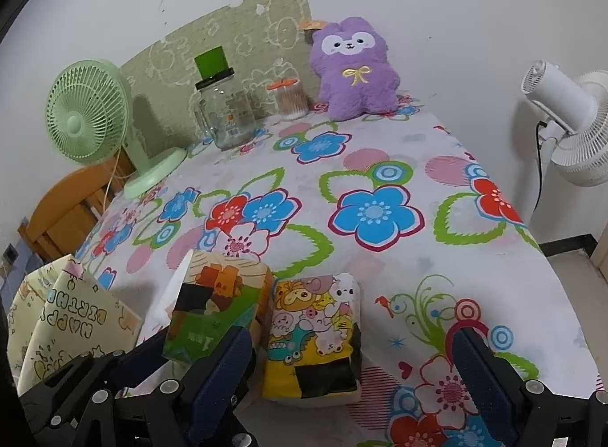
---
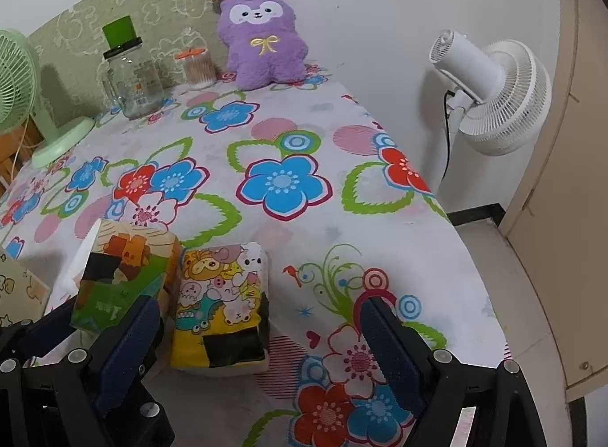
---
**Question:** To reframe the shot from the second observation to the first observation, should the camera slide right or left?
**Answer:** Left

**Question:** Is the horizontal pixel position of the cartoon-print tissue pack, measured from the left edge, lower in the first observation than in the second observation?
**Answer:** No

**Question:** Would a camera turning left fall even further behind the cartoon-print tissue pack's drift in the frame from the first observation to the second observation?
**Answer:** No

